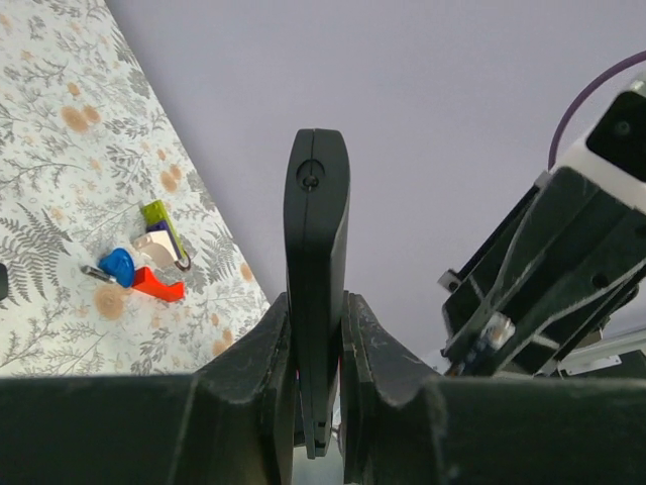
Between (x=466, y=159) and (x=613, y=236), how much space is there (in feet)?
2.02

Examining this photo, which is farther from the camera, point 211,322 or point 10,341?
point 211,322

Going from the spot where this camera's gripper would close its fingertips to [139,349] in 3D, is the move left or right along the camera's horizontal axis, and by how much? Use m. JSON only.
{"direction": "left", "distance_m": 0.235}

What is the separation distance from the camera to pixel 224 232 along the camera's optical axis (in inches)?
34.15

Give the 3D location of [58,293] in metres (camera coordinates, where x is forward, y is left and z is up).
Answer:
(0.479, 0.292, -0.056)

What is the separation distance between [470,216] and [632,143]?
2.011 ft

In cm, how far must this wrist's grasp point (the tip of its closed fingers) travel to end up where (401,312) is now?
79.3

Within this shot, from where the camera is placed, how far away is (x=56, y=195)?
52.8 cm

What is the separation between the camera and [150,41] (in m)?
0.82

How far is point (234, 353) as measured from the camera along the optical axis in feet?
0.29

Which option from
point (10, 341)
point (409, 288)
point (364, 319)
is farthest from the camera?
point (409, 288)

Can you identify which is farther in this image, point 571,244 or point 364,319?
point 571,244

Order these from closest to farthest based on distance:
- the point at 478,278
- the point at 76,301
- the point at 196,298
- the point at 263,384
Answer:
the point at 263,384
the point at 478,278
the point at 76,301
the point at 196,298

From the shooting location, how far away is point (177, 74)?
0.83 metres

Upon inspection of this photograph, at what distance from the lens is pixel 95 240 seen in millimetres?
557

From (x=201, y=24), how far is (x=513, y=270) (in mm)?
788

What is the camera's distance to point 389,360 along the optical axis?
0.282 feet

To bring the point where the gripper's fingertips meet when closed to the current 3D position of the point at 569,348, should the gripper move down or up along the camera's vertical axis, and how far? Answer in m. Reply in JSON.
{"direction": "down", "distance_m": 0.038}

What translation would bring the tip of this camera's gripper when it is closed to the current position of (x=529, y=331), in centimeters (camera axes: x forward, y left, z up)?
(3.5, -8.9, -1.8)

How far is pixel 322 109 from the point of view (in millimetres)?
808

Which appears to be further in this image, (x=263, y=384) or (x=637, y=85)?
(x=637, y=85)

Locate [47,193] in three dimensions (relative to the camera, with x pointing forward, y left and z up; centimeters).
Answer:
(51.8, 32.7, 5.8)

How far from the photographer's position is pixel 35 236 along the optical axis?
482 millimetres

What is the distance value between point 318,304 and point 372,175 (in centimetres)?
75.4

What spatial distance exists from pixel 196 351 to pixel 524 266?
0.56 metres

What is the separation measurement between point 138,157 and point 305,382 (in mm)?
682

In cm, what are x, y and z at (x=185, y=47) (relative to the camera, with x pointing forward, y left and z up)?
(81.6, 25.8, 36.3)
